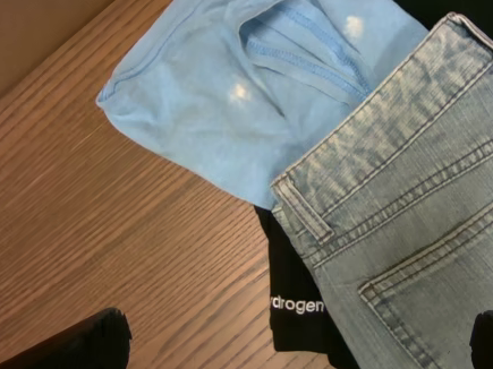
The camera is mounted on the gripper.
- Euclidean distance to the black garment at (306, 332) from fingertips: 7in
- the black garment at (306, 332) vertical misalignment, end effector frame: down: 5in
